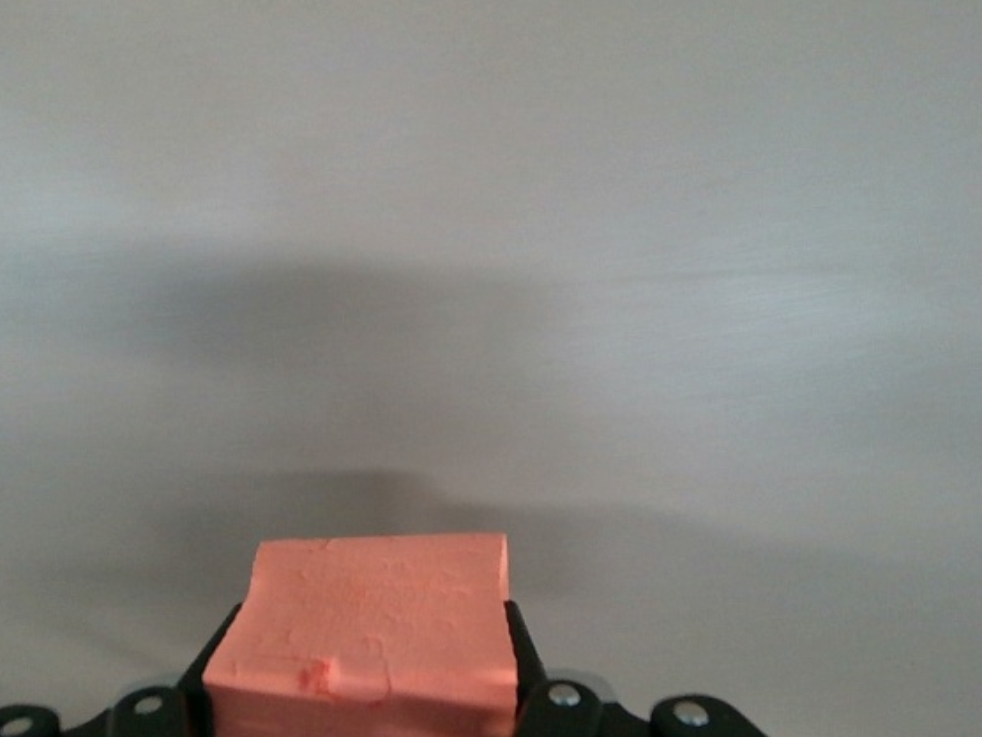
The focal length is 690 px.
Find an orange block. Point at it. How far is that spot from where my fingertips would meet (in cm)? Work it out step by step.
Where the fingertips would meet: at (376, 633), depth ≈ 16.4 cm
Orange block: at (359, 677), depth ≈ 11.8 cm
Ahead = object depth − fingertip depth = 11.8 − 16.4 = -4.6 cm
Right of the fingertips ≈ 0.0 cm
Down from the fingertips ≈ -0.9 cm
Straight-line distance = √(ahead² + right² + down²) = √((-4.6)² + 0.0² + (-0.9)²) = 4.7 cm
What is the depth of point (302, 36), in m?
0.225
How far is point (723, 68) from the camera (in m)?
0.212
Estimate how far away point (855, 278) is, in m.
0.215
